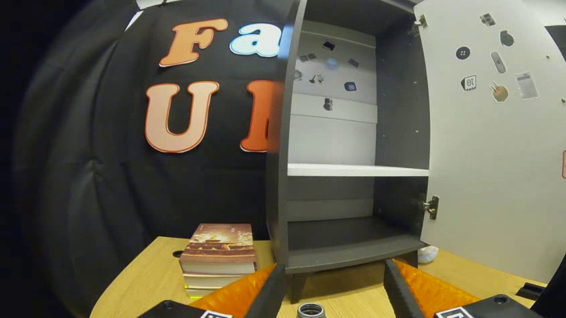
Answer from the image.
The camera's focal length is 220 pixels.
Input: closer one? the cabinet door at <500, 146> / the spot at pixel <373, 282>
Answer in a sentence.
Output: It looks like the cabinet door at <500, 146> is nearer.
Input: If you measured straight from the light shelf at <356, 170> to the cabinet door at <500, 146> with a ruler, what would you get? Tell me briefly.
Output: Approximately 27.3 centimeters.
Input: Tell me the distance from the viewpoint to the light shelf at <356, 170>. Tell me briefly.
Output: 35.4 centimeters, roughly.
Input: the depth at the spot at pixel <380, 244>? Answer in a sentence.
Output: It's about 41.3 centimeters away.
Input: How far away does the spot at pixel <249, 244> sit from the point where this was shot? Tell me briefly.
Output: About 49.6 centimeters.
Input: how far away is the spot at pixel <440, 58> from the camera in this shot
Answer in a sentence.
Output: It's roughly 35.2 centimeters from the lens.
Input: Could you check if the spot at pixel <354, 12> is closer to the camera than 100 centimeters?
Output: yep
